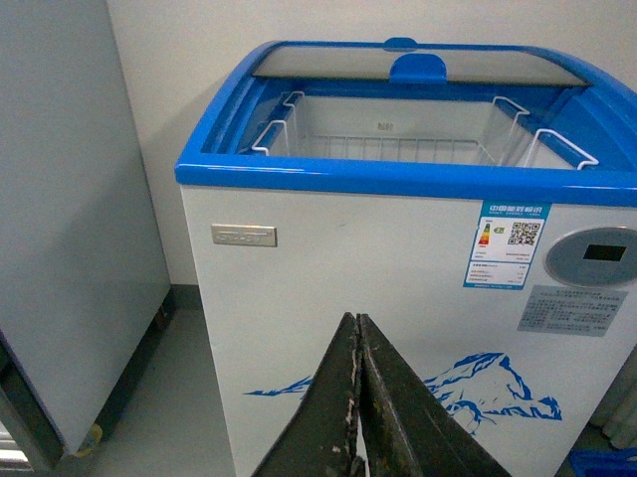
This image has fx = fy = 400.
What is the Euclidean distance between pixel (394, 212) and pixel (606, 137)?
A) 292 mm B) 503 mm
=> A
Pixel (346, 436) is how far from the camera?
A) 62 mm B) 136 mm
=> A
Find the distance between pixel (427, 149) and the camera.
A) 327 mm B) 200 mm C) 537 mm D) 880 mm
=> D
is pixel (606, 137) further away than 200 mm from cam
A) Yes B) No
=> A
